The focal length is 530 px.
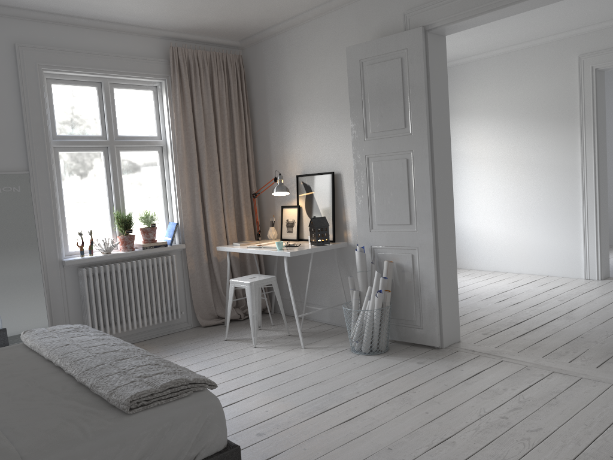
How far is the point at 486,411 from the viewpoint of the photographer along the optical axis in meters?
2.88

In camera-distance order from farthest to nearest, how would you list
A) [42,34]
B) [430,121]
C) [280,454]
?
[42,34], [430,121], [280,454]

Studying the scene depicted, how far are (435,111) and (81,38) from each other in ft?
9.73

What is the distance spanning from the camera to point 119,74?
4.62 metres

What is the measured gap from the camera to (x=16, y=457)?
1.59 meters

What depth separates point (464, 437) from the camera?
103 inches

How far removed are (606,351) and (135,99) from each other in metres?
4.33

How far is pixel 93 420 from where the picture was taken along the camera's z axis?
1819 millimetres

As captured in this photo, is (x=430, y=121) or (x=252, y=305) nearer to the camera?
(x=430, y=121)

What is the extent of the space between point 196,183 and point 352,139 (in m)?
1.63

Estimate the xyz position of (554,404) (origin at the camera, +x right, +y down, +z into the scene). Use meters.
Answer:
(1.36, 0.97, 2.91)

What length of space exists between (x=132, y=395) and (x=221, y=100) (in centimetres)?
384

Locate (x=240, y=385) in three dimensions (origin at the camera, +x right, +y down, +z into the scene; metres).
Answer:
(-0.44, 1.04, 3.52)

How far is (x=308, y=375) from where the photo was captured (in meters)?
3.61

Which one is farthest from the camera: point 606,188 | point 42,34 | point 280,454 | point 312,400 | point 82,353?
point 606,188

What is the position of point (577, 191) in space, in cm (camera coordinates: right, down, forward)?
(309, -41, 605)

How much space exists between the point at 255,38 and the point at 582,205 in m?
4.04

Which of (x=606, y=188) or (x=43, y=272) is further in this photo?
(x=606, y=188)

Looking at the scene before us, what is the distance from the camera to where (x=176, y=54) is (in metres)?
4.90

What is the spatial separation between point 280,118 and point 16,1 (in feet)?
7.65

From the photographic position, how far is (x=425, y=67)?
12.5 ft

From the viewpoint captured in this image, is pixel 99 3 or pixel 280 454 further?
pixel 99 3

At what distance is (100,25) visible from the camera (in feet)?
14.7
